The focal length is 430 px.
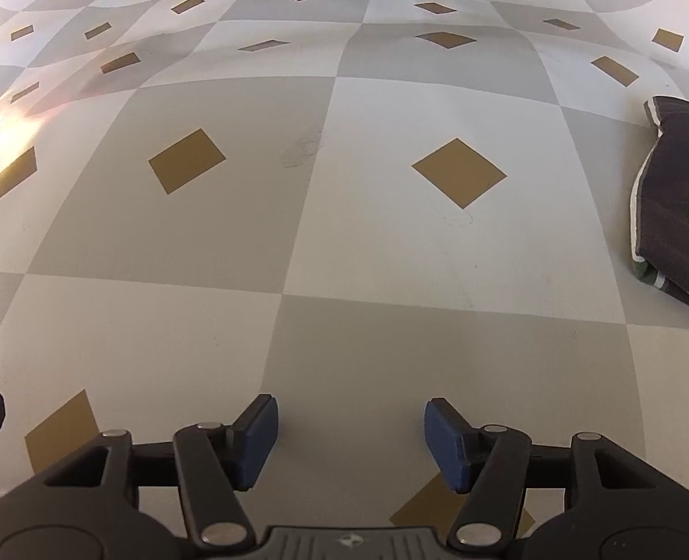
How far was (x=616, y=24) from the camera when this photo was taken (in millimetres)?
470

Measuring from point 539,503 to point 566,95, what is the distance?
12.06 inches

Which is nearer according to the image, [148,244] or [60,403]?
[60,403]

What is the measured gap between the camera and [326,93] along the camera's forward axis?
0.970ft

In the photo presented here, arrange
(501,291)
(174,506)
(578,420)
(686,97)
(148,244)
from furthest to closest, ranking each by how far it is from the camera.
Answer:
(686,97) > (148,244) > (501,291) > (578,420) > (174,506)

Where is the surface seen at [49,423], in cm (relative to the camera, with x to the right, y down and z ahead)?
(-14.2, 6.6, 16.4)

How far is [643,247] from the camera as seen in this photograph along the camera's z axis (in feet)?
0.635

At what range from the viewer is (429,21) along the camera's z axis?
442 millimetres

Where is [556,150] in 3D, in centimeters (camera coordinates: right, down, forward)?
(14.3, -9.0, 26.1)

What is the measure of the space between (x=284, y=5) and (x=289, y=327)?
0.461m

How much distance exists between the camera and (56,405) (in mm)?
170

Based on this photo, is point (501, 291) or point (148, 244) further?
point (148, 244)

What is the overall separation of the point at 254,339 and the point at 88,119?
10.59 inches

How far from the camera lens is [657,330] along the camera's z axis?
7.28 inches

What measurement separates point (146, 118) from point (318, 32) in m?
0.211

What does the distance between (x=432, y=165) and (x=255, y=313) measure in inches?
5.41

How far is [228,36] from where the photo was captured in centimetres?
41.4

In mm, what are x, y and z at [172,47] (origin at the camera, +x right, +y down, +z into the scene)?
(-195, -268, 416)

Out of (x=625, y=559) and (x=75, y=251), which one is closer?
(x=625, y=559)

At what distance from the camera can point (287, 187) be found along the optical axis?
246mm

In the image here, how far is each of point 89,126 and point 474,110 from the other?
304mm

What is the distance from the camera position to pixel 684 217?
0.685ft

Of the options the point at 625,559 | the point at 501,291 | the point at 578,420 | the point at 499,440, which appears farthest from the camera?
the point at 501,291
